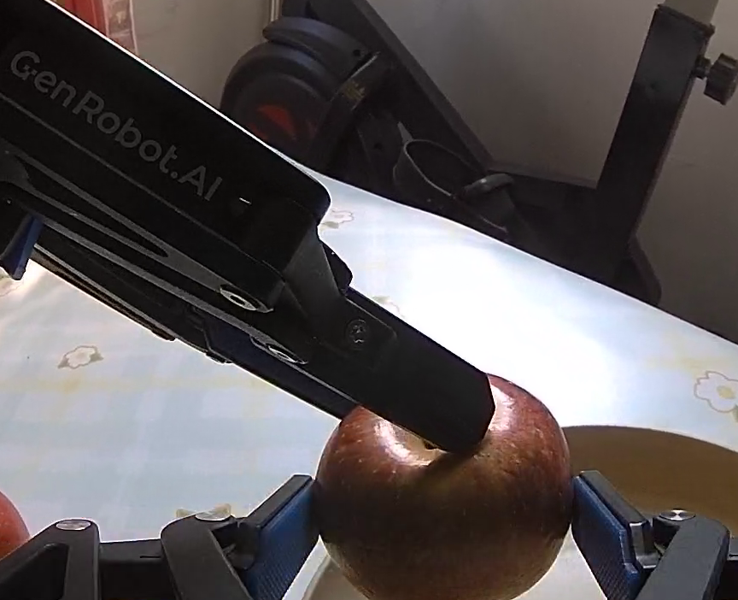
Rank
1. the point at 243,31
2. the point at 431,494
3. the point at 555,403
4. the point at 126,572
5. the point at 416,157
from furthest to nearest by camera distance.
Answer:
the point at 243,31 → the point at 416,157 → the point at 555,403 → the point at 431,494 → the point at 126,572

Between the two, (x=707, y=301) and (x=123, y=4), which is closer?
(x=123, y=4)

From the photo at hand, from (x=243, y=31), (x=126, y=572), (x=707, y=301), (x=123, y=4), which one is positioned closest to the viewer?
(x=126, y=572)

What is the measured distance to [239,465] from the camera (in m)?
0.26

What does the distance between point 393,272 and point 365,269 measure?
0.02m

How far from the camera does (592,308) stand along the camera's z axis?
0.35m

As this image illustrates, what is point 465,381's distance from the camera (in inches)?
4.42

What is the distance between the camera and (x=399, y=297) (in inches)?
14.46

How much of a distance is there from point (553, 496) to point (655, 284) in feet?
2.50

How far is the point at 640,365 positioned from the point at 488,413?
21.5 cm

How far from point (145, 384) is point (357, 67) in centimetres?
71.1

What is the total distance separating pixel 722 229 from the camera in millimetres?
876

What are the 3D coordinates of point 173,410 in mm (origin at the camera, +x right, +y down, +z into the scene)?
(-95, 52, 293)

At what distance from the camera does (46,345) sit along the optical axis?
0.35 m

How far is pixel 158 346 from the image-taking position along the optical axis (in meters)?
0.34

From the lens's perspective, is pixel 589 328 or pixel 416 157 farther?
pixel 416 157

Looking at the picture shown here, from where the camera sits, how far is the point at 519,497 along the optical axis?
112 millimetres

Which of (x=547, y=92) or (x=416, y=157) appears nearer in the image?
(x=416, y=157)

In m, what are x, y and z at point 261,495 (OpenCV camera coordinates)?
(-0.044, 0.077, 0.245)

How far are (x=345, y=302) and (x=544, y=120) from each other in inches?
41.10

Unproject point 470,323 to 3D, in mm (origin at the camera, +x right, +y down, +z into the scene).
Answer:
(54, 13, 340)

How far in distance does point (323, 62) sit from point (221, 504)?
828 millimetres

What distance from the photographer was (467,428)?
11.3 cm
